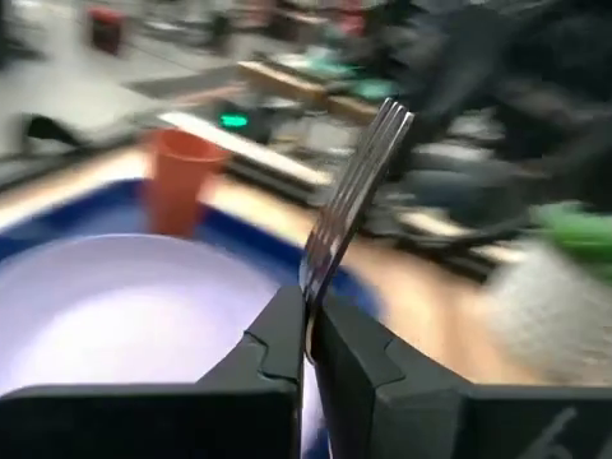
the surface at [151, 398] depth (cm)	3
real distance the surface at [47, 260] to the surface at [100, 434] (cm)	35
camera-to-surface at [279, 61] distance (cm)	172
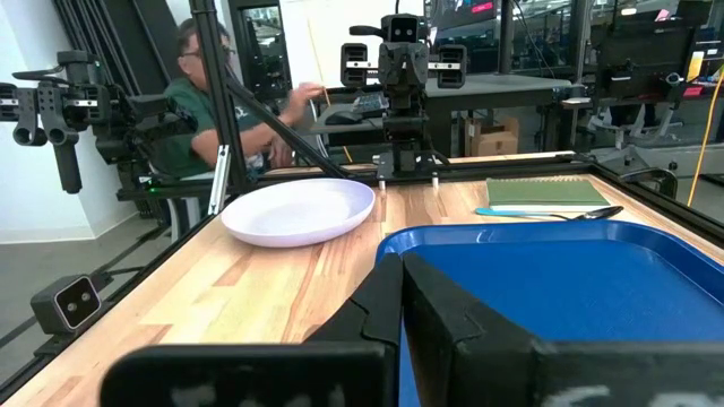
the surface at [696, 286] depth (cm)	38
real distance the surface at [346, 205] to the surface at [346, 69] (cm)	22
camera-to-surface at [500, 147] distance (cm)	335
